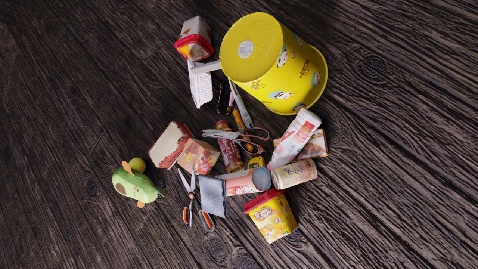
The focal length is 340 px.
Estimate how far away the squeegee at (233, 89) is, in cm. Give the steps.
Edges: (188, 63), (253, 126)
True size across the view ≈ 28.7 cm
Size in the image = √((253 − 188)² + (126 − 63)²) = 91 px
Depth = focal length × true size / size in the image = 340 × 28.7 / 91 = 107.2 cm
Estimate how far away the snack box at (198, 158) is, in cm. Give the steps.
Edges: (206, 142), (189, 173)
True size across the view ≈ 11.7 cm
Size in the image = √((206 − 189)² + (173 − 142)²) = 35 px
Depth = focal length × true size / size in the image = 340 × 11.7 / 35 = 113.7 cm
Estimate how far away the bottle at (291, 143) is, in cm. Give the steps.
Edges: (313, 113), (269, 170)
True size across the view ≈ 20.0 cm
Size in the image = √((313 − 269)² + (170 − 113)²) = 72 px
Depth = focal length × true size / size in the image = 340 × 20.0 / 72 = 94.4 cm
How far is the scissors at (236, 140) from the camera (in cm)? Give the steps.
Edges: (203, 130), (262, 152)
True size across the view ≈ 19.6 cm
Size in the image = √((262 − 203)² + (152 − 130)²) = 63 px
Depth = focal length × true size / size in the image = 340 × 19.6 / 63 = 105.8 cm
